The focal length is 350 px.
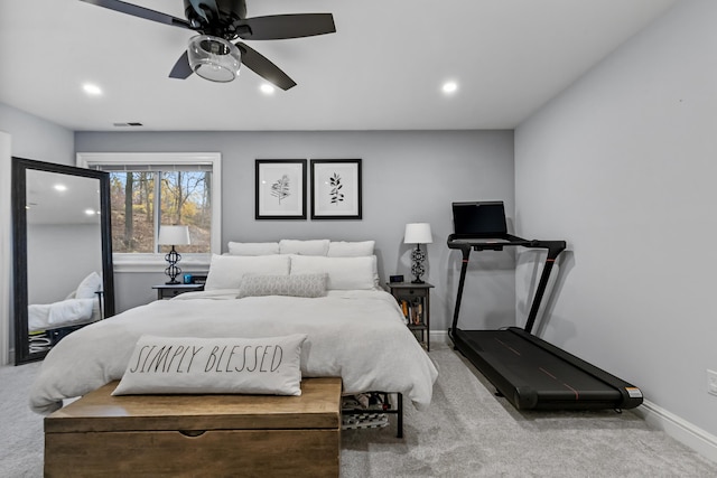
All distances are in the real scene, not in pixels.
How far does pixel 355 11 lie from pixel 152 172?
3453 millimetres

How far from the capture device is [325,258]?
3.59 m

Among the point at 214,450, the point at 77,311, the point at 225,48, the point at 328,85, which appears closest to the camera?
the point at 214,450

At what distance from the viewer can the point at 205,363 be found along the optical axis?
5.63 ft

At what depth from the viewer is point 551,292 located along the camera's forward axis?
335 cm

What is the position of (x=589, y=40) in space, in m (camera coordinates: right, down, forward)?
(1.61, -1.38, 2.41)

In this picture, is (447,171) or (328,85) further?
(447,171)

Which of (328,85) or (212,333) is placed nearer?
(212,333)

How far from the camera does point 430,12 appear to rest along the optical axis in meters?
2.10

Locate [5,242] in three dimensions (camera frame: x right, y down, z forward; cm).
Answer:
(-335, 3, 329)

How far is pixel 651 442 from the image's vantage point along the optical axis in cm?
200

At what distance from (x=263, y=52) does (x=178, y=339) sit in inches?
81.4

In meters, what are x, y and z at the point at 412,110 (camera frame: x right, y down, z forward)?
(0.56, -1.34, 3.60)

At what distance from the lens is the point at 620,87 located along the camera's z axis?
2.51m

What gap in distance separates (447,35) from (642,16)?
119cm

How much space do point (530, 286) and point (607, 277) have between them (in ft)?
4.05

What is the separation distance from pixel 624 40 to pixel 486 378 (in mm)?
2689

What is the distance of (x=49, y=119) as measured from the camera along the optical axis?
382 cm

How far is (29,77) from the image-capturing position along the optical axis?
288 cm

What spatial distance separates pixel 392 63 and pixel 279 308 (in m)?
2.03

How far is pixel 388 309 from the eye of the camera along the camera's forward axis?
249 centimetres

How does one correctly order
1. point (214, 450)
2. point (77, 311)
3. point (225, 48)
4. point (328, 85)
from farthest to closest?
1. point (77, 311)
2. point (328, 85)
3. point (225, 48)
4. point (214, 450)

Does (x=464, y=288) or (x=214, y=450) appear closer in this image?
(x=214, y=450)
